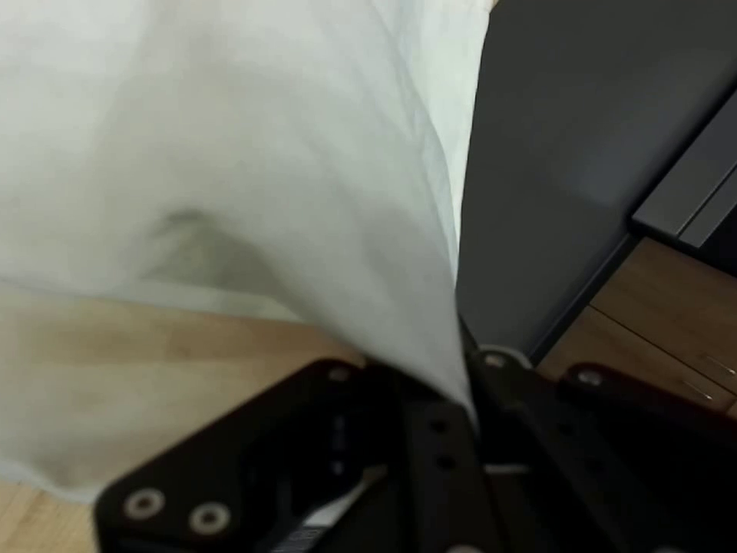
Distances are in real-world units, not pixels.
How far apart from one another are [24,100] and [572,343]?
86.71 inches

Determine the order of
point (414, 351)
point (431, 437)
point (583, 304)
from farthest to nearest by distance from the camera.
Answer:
point (583, 304)
point (414, 351)
point (431, 437)

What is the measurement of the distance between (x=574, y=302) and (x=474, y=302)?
56.3cm

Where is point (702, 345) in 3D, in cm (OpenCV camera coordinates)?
(108.6, 22.5, 193.0)

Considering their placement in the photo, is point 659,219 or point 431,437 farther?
point 659,219

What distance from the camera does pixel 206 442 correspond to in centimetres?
9.4

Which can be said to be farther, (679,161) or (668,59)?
(679,161)

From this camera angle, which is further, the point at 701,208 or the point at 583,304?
the point at 583,304

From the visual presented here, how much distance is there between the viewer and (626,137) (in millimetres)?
1953

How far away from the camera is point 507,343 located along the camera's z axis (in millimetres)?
2141

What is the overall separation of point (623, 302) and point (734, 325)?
0.343 metres

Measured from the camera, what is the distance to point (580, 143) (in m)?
1.832

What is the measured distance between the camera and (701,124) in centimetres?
216.3

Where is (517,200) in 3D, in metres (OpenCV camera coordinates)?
(0.459, -0.238, 1.790)

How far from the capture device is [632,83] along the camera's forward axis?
72.45 inches

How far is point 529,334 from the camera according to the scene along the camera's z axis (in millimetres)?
2192

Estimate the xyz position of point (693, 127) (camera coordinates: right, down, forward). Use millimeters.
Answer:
(1180, -542, 2148)

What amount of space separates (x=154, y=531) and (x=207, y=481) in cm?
1.1

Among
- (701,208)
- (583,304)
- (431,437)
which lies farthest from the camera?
(583,304)

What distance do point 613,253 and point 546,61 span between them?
93.6cm

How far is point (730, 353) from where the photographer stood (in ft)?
6.157

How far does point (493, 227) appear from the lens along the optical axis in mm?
1786

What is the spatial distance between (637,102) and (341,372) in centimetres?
207.1
